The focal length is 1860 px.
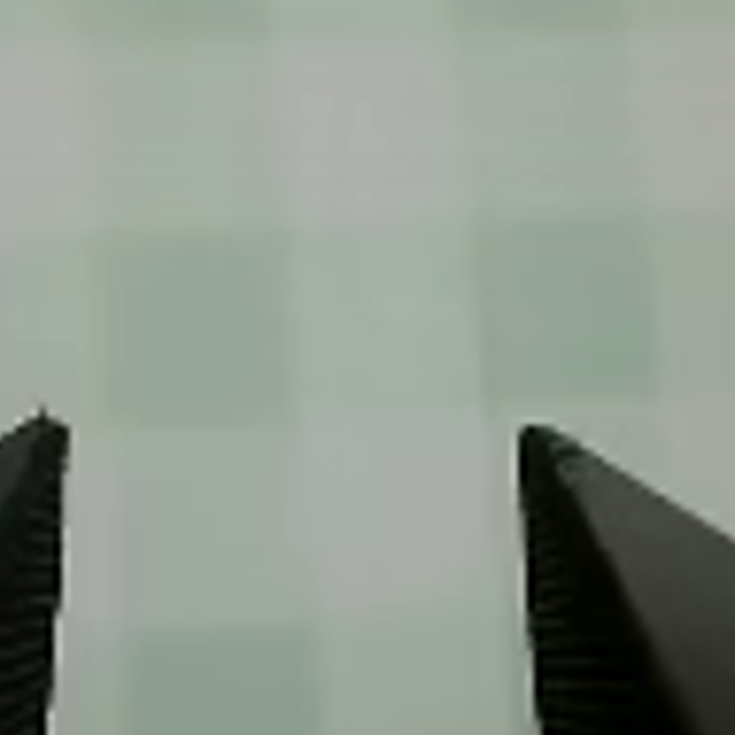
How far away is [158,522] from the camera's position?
360 mm

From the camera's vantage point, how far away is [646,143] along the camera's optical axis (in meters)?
0.385

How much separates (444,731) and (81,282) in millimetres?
113

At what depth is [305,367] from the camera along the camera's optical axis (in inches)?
14.45

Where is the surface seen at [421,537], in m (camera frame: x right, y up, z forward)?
(0.011, -0.033, 0.372)

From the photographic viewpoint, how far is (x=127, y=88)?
0.360 metres

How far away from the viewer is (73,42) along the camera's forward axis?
0.358 m

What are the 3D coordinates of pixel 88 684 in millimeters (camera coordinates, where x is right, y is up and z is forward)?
(-53, -60, 356)

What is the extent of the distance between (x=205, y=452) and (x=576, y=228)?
8.9 centimetres

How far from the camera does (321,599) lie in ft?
1.204

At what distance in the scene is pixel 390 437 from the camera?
0.371 m

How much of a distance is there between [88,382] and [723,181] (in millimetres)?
138

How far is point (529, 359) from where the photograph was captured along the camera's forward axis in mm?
378

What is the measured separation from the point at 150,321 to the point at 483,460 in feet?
0.237

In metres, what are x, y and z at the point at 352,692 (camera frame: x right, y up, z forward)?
(-0.003, -0.063, 0.369)

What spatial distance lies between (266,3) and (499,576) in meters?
0.123

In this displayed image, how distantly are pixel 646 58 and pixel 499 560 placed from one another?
0.108 m

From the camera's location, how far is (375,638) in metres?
0.370
